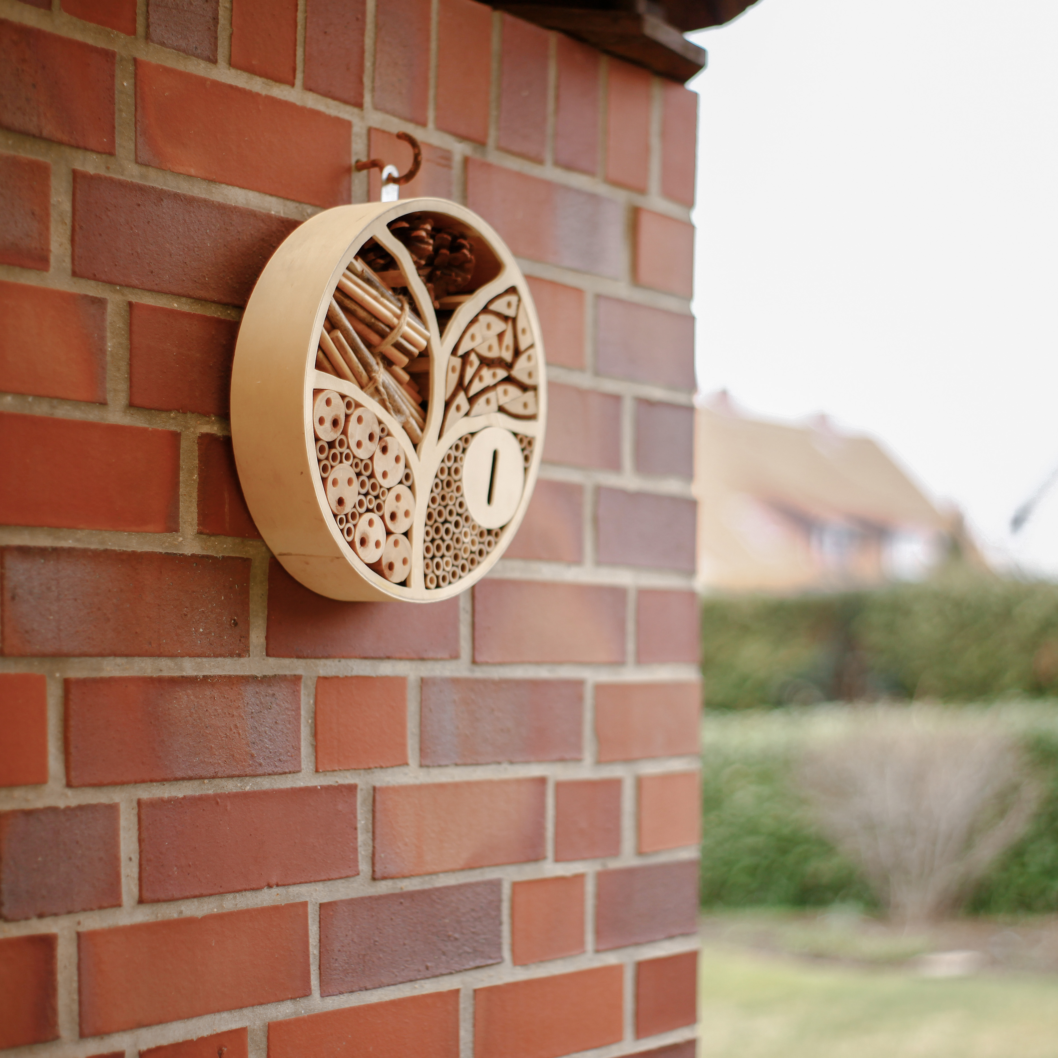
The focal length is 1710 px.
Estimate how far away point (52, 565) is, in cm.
116.5
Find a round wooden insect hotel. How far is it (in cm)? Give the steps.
Position in the image: (390, 401)
Endpoints: (378, 598), (400, 201)
Span in the image = √((400 - 378)² + (598 - 201)²) = 398 px
Actual span ≈ 29.0 cm
Distance from the camera = focal length · actual span / span in the image = 1710 · 29.0 / 398 = 124.6 cm
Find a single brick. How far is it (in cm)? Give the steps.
Position in the image: (180, 727)
Endpoints: (66, 733), (301, 723)
Span in the image = √((301 - 66)² + (733 - 723)²) = 235 px
Actual span ≈ 16.6 cm
Distance from the camera = focal length · actual span / span in the image = 1710 · 16.6 / 235 = 120.8 cm
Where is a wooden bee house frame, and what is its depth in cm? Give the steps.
Position in the image: (301, 379)
Endpoints: (340, 598), (394, 204)
Span in the image = √((394 - 340)² + (598 - 204)²) = 398 px
Actual span ≈ 28.5 cm
Distance from the camera = focal length · actual span / span in the image = 1710 · 28.5 / 398 = 122.4 cm
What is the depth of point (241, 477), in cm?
124.3
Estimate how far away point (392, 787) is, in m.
1.323
